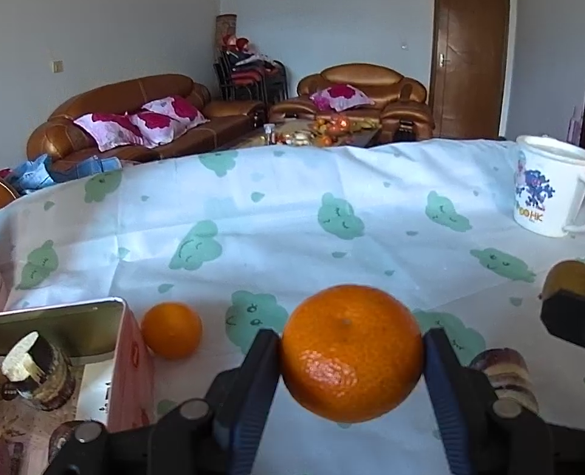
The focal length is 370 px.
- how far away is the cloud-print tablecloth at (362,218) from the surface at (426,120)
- 10.4ft
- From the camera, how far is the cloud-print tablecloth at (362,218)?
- 1.3ft
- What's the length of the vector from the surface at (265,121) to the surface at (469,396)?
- 12.1ft
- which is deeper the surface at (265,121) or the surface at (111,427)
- the surface at (265,121)
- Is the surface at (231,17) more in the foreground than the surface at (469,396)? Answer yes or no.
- no
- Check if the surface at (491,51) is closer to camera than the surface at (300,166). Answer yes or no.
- no
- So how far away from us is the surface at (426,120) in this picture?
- 10.3ft
